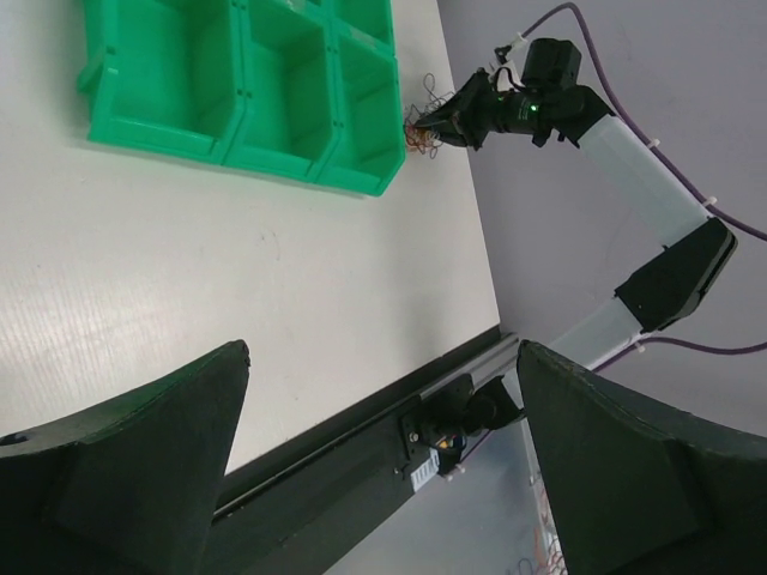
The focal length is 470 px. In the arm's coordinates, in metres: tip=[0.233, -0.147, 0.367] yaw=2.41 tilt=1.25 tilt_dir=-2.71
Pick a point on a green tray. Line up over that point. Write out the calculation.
Green tray: at (161, 78)
Where the gripper would land: (50, 367)
Error right in the image ≈ 0.059 m
Error up in the image ≈ 0.284 m
Image right, in the arm's axes = (cos(yaw), sin(yaw)) = (cos(2.41), sin(2.41)) = (-0.744, 0.668)
Image up, in the arm's axes = (-sin(yaw), cos(yaw)) = (-0.668, -0.744)
Move = error right * image right + error up * image up = 0.059 * (-0.744, 0.668) + 0.284 * (-0.668, -0.744) = (-0.234, -0.172) m
New position = tip + move = (0.233, -0.147) + (-0.234, -0.172) = (-0.001, -0.319) m
Distance to move = sqrt((-0.234)^2 + (-0.172)^2) = 0.290 m
Lined up already (within 0.02 m)? 0.290 >= 0.02, so no
